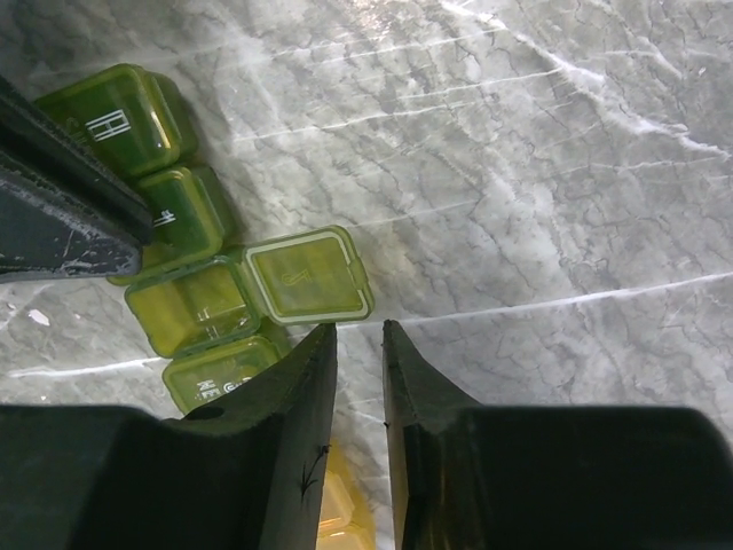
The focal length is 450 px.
Range to the spot at (104,189)? (Unit: cm) Round it.

12 centimeters

Guess how far the spot at (418,346) is from the lens. (Unit: cm) Round it.

17 centimeters

Compute the norm of the vector from the spot at (136,61) to the spot at (418,346). (Unit: cm) Round it.

14 centimeters

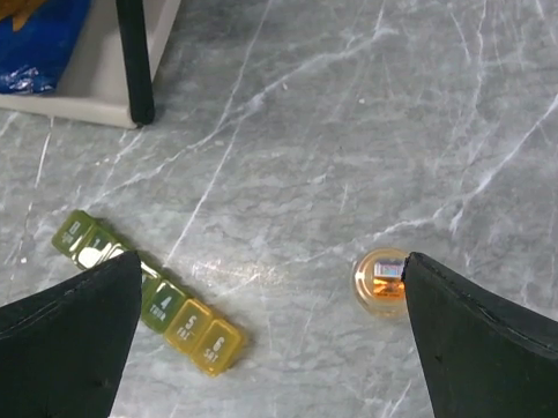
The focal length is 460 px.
Range to the spot at (252,69)? (Unit: cm) Round it.

45 centimeters

Guess how far the spot at (184,310) is from the lens. (Unit: cm) Round it.

38 centimeters

Compute the norm of the vector from the spot at (220,252) to the spot at (202,361). (Unit: cm) Round it.

10 centimeters

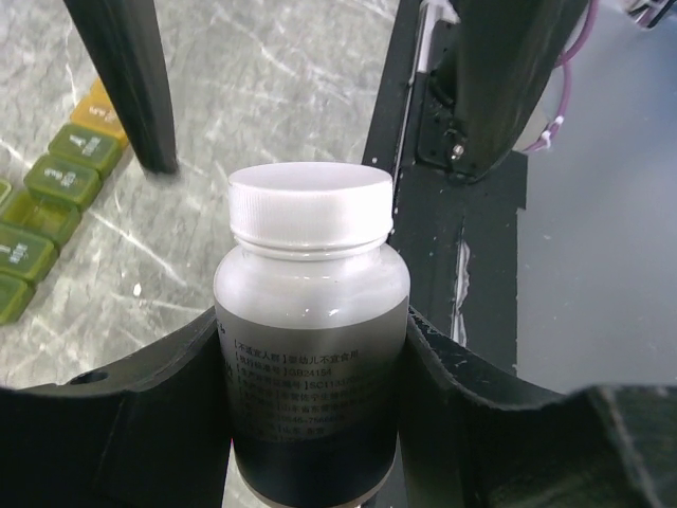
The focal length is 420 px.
Range to the spot at (280,246)? (Unit: cm) Round it.

8 centimeters

Guess how far the spot at (101,468) is from the lens. (Unit: cm) Round it.

6 centimeters

Compute the norm of the vector from the spot at (280,246) to the spot at (211,253). (Unit: cm) Round it.

24 centimeters

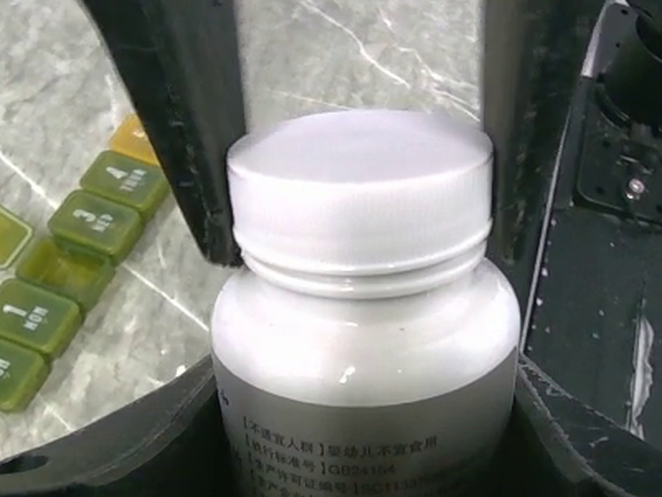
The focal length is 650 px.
Range to the spot at (291,91)? (Unit: cm) Round it.

44 centimeters

Guess how far the spot at (93,194) is from the lens. (Unit: cm) Round it.

36 centimeters

Compute the norm of the vector from the spot at (291,91) to the spot at (355,294). (Unit: cm) Round it.

37 centimeters

